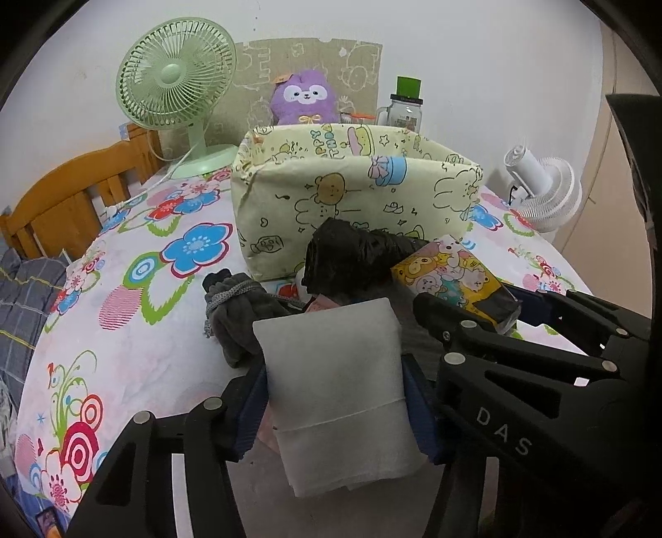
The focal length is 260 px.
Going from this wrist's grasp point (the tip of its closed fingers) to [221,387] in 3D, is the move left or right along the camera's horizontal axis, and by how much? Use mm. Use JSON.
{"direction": "left", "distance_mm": 70}

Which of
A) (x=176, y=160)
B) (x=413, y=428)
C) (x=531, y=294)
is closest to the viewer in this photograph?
(x=413, y=428)

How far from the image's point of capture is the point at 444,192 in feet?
0.570

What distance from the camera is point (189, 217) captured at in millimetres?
284

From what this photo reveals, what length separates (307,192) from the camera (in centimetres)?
15.2

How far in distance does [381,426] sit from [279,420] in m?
0.043

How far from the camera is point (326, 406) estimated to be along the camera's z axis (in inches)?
3.85

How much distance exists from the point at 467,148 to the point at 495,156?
0.442 feet

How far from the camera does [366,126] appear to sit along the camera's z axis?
10.18 inches

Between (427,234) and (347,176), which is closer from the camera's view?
(347,176)

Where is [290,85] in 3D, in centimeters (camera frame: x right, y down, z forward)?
(-9.2, -43.0, 40.5)

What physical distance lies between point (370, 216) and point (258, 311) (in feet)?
0.335

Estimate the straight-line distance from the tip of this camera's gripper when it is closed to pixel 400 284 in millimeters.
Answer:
61

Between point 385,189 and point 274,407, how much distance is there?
0.484 ft

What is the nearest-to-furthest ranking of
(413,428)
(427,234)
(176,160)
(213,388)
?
(413,428) < (213,388) < (427,234) < (176,160)

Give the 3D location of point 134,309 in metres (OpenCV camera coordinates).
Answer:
(-0.180, 0.018, 0.177)

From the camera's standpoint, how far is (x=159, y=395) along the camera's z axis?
0.130 meters

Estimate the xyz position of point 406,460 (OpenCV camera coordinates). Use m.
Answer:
(0.032, 0.077, 0.092)

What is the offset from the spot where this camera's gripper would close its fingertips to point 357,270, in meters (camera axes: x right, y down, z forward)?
(0.015, -0.046, 0.026)

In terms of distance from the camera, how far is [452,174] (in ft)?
0.537

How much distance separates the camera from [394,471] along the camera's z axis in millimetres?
91

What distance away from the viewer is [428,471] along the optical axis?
109 millimetres

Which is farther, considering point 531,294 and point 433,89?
point 433,89

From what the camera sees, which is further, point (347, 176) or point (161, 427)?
point (347, 176)

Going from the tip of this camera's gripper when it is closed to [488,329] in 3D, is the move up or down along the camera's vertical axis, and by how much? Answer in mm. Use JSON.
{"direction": "up", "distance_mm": 19}

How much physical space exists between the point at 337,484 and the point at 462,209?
21.8 cm

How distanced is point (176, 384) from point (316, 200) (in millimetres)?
154
